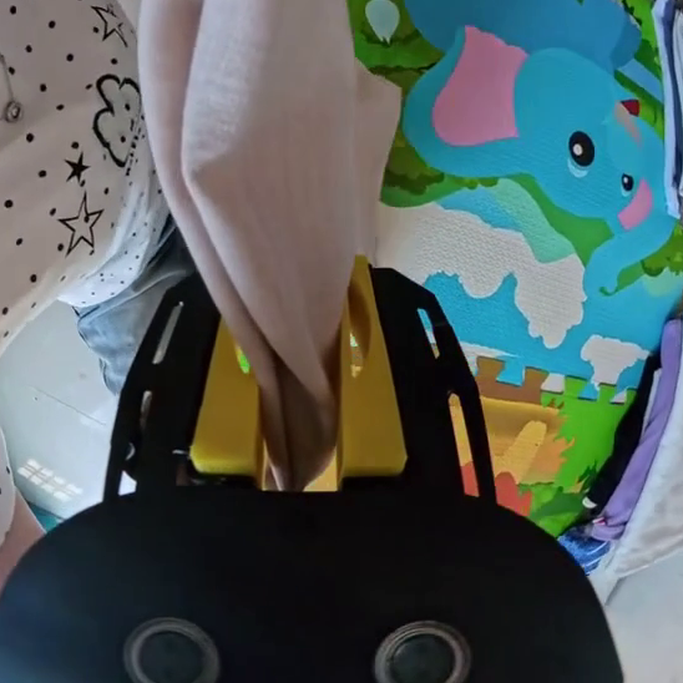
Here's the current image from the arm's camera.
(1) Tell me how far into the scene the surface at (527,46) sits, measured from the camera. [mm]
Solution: 331
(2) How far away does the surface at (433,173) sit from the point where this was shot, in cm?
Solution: 38.8
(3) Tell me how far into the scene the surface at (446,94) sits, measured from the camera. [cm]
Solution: 35.6
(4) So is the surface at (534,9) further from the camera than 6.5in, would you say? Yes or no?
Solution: yes
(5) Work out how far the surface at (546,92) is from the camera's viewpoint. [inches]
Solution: 14.0
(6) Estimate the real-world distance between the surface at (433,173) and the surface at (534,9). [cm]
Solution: 31.9
